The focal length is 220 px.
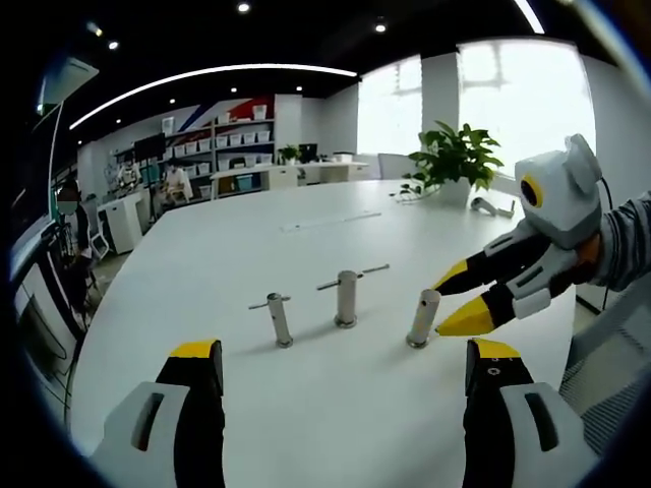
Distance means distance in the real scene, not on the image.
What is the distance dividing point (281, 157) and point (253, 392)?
3385mm

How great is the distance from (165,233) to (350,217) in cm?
58.3

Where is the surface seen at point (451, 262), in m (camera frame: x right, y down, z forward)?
(0.208, 0.025, 0.365)

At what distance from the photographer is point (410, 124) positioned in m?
2.84

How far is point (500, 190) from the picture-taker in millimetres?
1831

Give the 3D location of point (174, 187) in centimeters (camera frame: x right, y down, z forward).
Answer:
(-294.7, -110.1, 290.6)

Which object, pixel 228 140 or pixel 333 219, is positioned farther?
pixel 228 140

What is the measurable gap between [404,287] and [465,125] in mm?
813

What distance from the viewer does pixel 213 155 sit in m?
3.80

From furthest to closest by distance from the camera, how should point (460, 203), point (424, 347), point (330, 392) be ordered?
point (460, 203) > point (424, 347) > point (330, 392)

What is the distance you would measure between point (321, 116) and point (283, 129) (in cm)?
116.7

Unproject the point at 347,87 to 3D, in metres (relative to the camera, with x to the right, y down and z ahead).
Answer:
(0.177, -3.651, 3.891)

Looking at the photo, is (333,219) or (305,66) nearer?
(333,219)

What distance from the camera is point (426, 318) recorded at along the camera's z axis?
7.28 inches

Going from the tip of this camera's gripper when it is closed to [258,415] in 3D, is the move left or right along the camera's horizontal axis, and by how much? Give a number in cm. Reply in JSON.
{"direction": "left", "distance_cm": 7.0}

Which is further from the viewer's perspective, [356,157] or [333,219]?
[356,157]

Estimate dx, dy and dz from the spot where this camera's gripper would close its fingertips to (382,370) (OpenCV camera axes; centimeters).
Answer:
(3.7, 5.6, 6.3)

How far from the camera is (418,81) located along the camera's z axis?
2416 mm

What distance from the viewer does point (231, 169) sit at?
4114 millimetres

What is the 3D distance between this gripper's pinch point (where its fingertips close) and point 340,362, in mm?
89

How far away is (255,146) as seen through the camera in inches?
167.08

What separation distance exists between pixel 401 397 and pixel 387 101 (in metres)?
4.11

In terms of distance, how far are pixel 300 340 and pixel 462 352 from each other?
0.18 m

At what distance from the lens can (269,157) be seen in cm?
441.9

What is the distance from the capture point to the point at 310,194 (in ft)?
2.92

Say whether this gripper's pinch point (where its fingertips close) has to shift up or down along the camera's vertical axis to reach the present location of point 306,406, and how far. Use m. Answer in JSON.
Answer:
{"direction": "down", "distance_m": 0.073}

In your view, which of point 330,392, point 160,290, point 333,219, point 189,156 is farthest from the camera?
point 189,156
